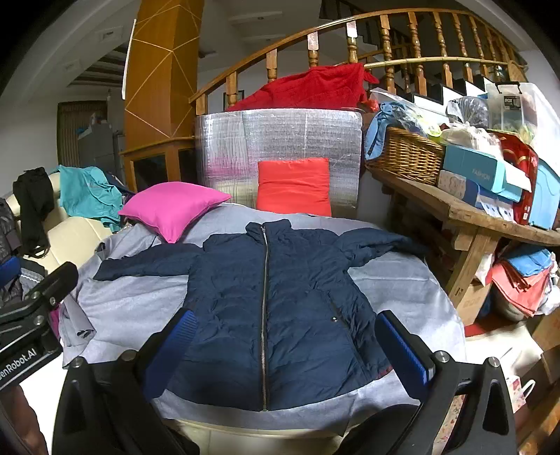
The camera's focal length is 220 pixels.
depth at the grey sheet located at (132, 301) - 0.481 m.
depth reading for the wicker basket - 0.743 m.
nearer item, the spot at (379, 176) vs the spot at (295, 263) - The spot at (295, 263).
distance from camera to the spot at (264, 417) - 0.280 m.
